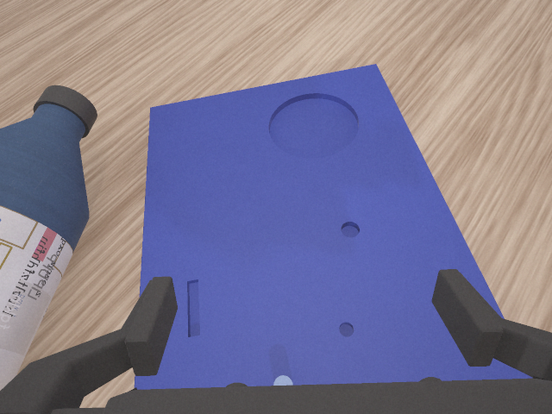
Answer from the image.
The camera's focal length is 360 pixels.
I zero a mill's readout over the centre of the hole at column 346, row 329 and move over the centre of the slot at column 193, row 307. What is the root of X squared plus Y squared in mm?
69 mm
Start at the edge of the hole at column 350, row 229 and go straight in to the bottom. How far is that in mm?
4 mm
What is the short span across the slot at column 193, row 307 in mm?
5 mm
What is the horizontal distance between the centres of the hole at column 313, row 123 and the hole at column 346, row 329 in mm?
122 mm
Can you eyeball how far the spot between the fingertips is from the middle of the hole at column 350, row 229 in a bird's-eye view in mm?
50 mm
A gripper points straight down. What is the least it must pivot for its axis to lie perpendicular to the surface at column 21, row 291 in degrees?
82°
